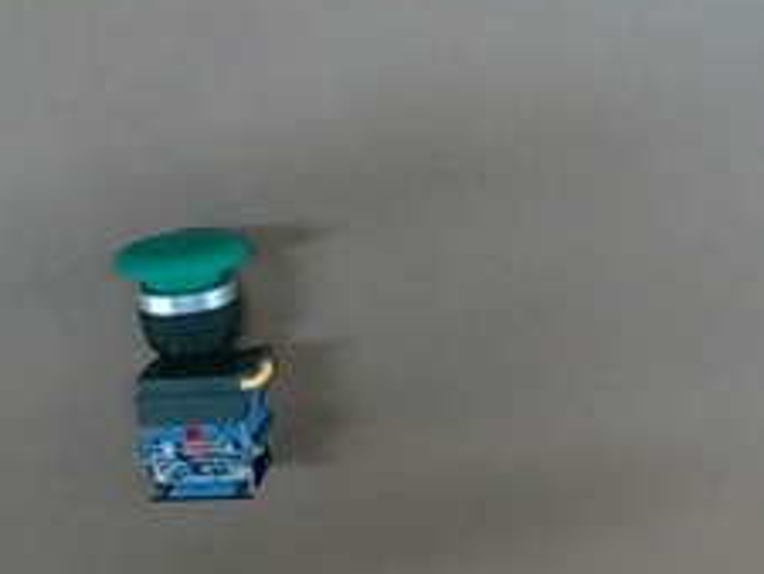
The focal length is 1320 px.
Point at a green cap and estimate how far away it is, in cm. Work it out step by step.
Location: (195, 259)
Opposite edges: (117, 261), (242, 261)
Size in pixels = 242 - 117 = 125 px
Real size: about 3.7 cm
Distance = focal length * real size / size in pixels = 1320 * 3.7 / 125 = 39.1 cm
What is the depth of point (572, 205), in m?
0.40
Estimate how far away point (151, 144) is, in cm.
39.8
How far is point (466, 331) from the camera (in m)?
0.41
